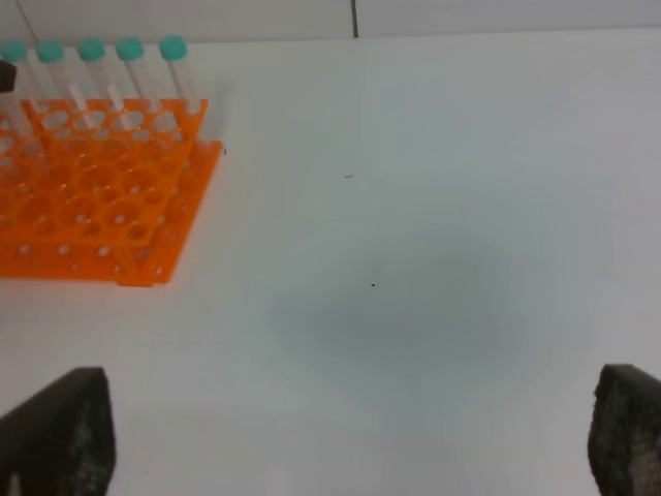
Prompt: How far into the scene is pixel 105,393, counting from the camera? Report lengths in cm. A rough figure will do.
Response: 12 cm

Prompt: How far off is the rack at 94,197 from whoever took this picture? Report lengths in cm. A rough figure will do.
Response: 50 cm

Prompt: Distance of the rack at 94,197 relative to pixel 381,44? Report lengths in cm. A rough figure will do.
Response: 37 cm

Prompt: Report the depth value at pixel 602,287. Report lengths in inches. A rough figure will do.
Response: 18 in

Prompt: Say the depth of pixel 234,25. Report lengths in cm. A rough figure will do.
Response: 72 cm

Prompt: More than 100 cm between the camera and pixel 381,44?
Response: no

